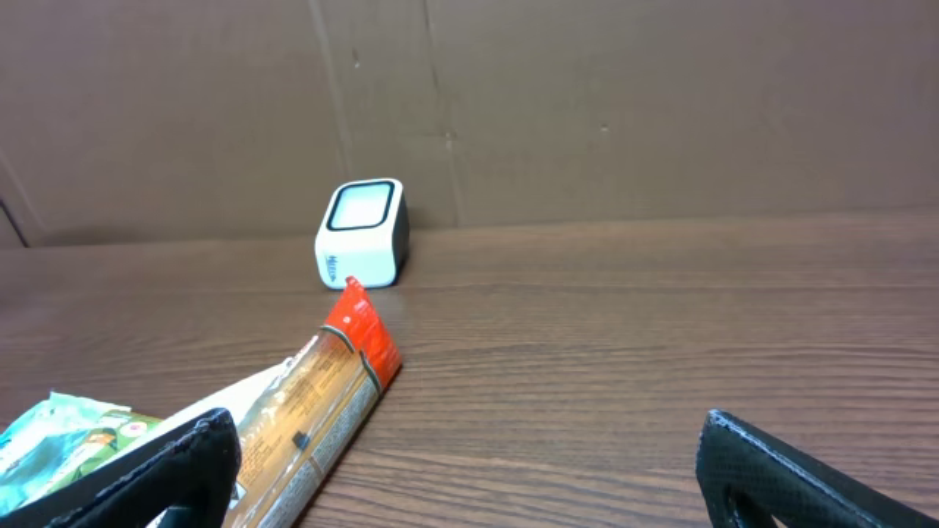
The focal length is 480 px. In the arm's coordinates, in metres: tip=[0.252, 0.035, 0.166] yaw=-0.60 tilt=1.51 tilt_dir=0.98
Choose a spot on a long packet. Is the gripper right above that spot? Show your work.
Long packet: pixel (308, 412)
Spot straight below the gripper: below the image
Offset right in the image ≈ -0.121 m
Offset up in the image ≈ 0.155 m
Image right, in the arm's axes = (cos(yaw), sin(yaw)) = (cos(-0.60), sin(-0.60)) = (0.825, -0.565)
Image up, in the arm's axes = (-sin(yaw), cos(yaw)) = (0.565, 0.825)
Move = offset right × image right + offset up × image up = -0.121 × (0.825, -0.565) + 0.155 × (0.565, 0.825) = (-0.012, 0.196) m
Target = tip + move = (0.252, 0.035) + (-0.012, 0.196) = (0.240, 0.231) m
Length of the move = √((-0.012)² + 0.196²) = 0.196 m
Lined up (within 0.02 m)? 0.196 ≥ 0.02, so no
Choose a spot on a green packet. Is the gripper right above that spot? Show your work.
Green packet: pixel (122, 426)
Spot straight below the gripper: below the image
Offset right in the image ≈ -0.253 m
Offset up in the image ≈ 0.161 m
Image right, in the arm's axes = (cos(yaw), sin(yaw)) = (cos(-0.60), sin(-0.60)) = (0.825, -0.565)
Image up, in the arm's axes = (-sin(yaw), cos(yaw)) = (0.565, 0.825)
Move = offset right × image right + offset up × image up = -0.253 × (0.825, -0.565) + 0.161 × (0.565, 0.825) = (-0.118, 0.276) m
Target = tip + move = (0.252, 0.035) + (-0.118, 0.276) = (0.134, 0.311) m
Length of the move = √((-0.118)² + 0.276²) = 0.300 m
Lined up (within 0.02 m)? 0.300 ≥ 0.02, so no
